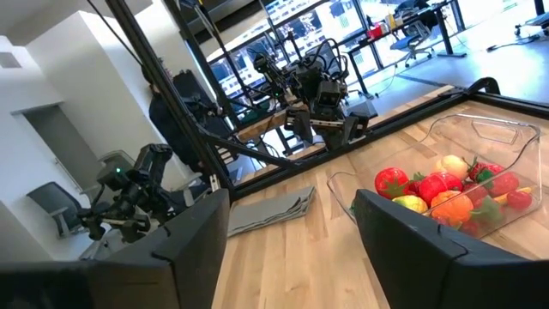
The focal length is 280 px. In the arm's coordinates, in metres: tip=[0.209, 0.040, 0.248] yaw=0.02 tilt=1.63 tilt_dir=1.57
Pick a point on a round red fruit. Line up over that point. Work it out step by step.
Round red fruit: at (519, 198)
Where the gripper would land: below the image
Error right in the image ≈ 0.224 m
Error up in the image ≈ 0.231 m
Image right, in the arm's axes = (cos(yaw), sin(yaw)) = (cos(0.02), sin(0.02)) = (1.000, 0.020)
Image up, in the arm's axes = (-sin(yaw), cos(yaw)) = (-0.020, 1.000)
Move = error right · image right + error up · image up = 0.224 · (1.000, 0.020) + 0.231 · (-0.020, 1.000) = (0.219, 0.235) m
Target = tip + move = (0.209, 0.040) + (0.219, 0.235) = (0.428, 0.275) m
Distance to move = √(0.219² + 0.235²) = 0.321 m
Lined up before the move (within 0.02 m)? 0.321 ≥ 0.02, so no
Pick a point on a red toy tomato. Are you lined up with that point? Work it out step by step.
Red toy tomato: at (391, 178)
Where the gripper would land: below the image
Error right in the image ≈ 0.106 m
Error up in the image ≈ 0.333 m
Image right, in the arm's axes = (cos(yaw), sin(yaw)) = (cos(0.02), sin(0.02)) = (1.000, 0.020)
Image up, in the arm's axes = (-sin(yaw), cos(yaw)) = (-0.020, 1.000)
Move = error right · image right + error up · image up = 0.106 · (1.000, 0.020) + 0.333 · (-0.020, 1.000) = (0.099, 0.335) m
Target = tip + move = (0.209, 0.040) + (0.099, 0.335) = (0.308, 0.375) m
Distance to move = √(0.099² + 0.335²) = 0.349 m
Lined up (within 0.02 m)? 0.349 ≥ 0.02, so no
